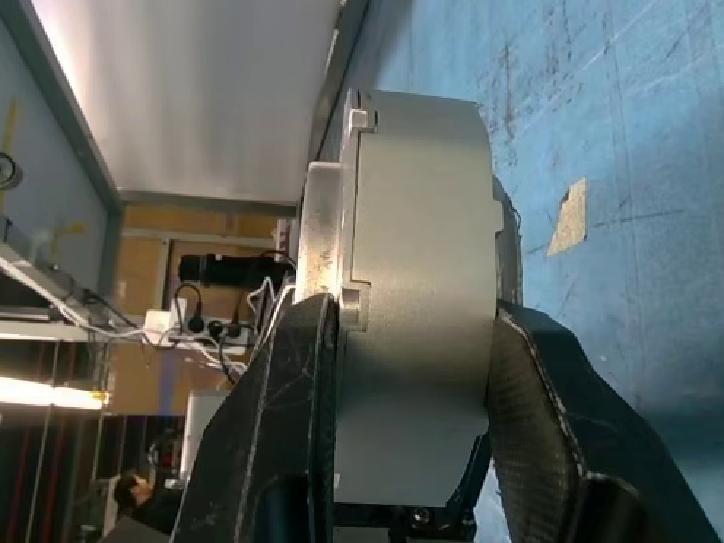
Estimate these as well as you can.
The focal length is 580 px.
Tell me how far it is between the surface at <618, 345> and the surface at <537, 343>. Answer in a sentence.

The distance separating the surface at <618, 345> and the surface at <537, 343> is roughly 13.2 cm.

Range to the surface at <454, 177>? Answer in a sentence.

Looking through the camera, the surface at <454, 177> is about 9.5 cm away.

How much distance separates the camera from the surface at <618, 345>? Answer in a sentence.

Along the camera's viewing axis, the surface at <618, 345> is 19.2 cm out.

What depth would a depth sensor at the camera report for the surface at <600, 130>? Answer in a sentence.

From where the picture was taken, the surface at <600, 130> is about 21.4 cm away.

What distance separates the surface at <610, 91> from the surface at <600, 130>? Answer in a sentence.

The real-world distance between the surface at <610, 91> and the surface at <600, 130> is approximately 1.4 cm.

